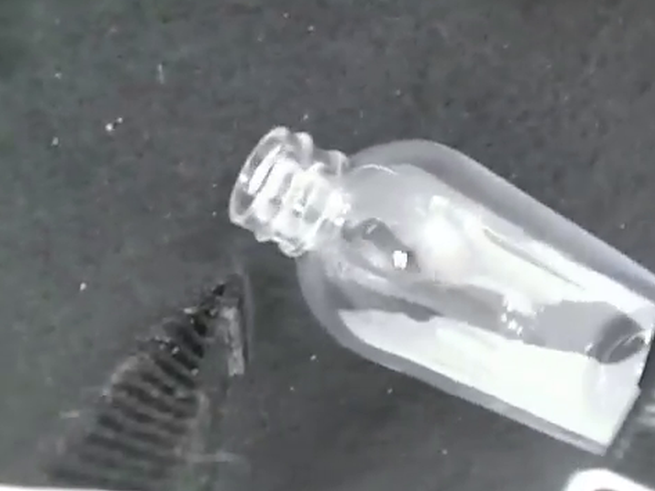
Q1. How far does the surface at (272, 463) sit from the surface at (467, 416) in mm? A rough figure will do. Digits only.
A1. 53

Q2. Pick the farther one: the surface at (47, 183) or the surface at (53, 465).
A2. surface at (47, 183)

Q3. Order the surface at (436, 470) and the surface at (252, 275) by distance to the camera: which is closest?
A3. surface at (252, 275)

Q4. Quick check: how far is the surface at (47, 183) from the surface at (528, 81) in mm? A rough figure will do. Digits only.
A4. 101

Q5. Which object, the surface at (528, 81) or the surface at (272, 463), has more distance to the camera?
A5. surface at (272, 463)

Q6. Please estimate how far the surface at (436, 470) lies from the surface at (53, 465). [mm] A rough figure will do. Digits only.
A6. 118

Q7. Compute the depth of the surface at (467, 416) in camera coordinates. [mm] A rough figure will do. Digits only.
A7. 170

